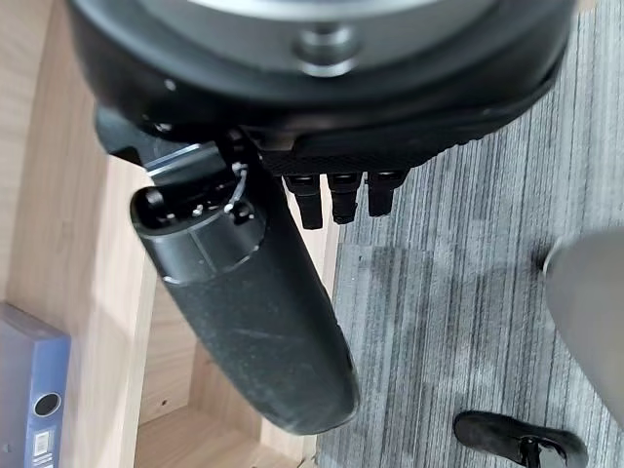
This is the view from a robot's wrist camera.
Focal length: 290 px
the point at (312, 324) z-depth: 9 centimetres.
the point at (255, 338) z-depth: 8 centimetres.
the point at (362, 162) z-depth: 8 centimetres.
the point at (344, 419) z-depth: 11 centimetres.
